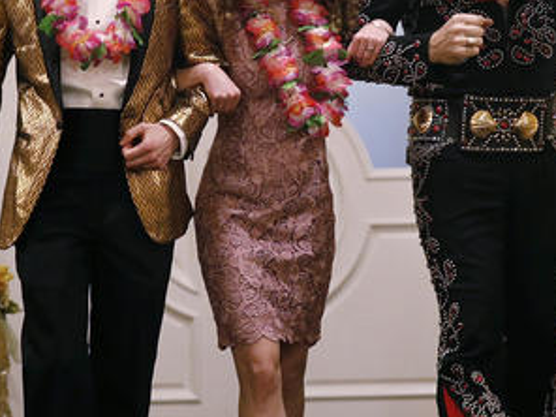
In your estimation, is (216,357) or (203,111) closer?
(203,111)

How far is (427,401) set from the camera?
4.89m

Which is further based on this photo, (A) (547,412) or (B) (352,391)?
(B) (352,391)

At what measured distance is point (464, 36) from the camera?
2587 mm

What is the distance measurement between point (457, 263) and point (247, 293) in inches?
16.9

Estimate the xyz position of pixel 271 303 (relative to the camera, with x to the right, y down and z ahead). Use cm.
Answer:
(-1, 19, 288)

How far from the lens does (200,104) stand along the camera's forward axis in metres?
2.83

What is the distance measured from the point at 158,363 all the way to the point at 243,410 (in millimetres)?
1992

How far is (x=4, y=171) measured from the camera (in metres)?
4.92

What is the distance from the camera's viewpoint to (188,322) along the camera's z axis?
16.2 ft

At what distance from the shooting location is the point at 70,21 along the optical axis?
272 centimetres

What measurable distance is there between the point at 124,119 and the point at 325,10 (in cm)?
52

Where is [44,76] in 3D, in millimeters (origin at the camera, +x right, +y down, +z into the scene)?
(-439, -249, 2702)

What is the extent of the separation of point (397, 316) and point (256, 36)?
2159 millimetres

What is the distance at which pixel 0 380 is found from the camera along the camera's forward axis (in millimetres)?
3156

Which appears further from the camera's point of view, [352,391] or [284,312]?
[352,391]

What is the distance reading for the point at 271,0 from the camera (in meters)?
2.97

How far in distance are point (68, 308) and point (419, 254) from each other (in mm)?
2412

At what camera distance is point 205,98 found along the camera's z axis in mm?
2843

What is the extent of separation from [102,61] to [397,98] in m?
2.38

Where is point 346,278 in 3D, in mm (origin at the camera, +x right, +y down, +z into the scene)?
(236, 242, 4915)
